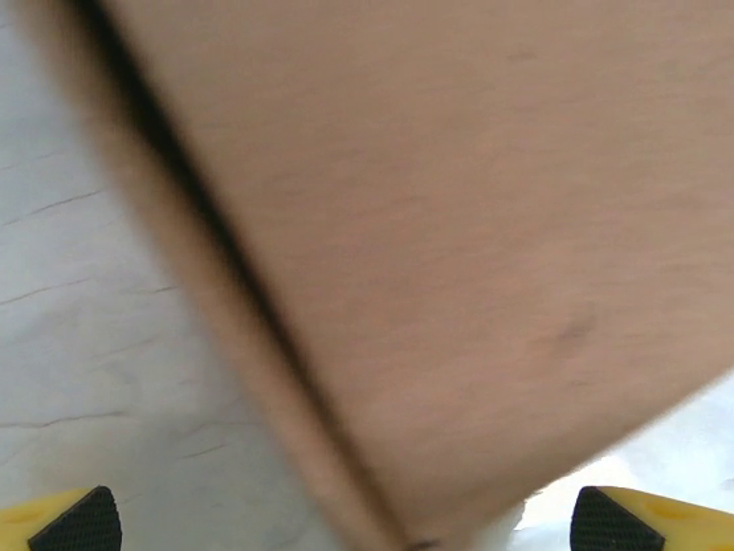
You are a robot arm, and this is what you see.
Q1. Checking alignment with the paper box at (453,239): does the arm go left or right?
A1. Right

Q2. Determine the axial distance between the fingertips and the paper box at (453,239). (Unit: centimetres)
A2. Around 4 cm

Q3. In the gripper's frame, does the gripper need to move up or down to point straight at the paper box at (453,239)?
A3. Up

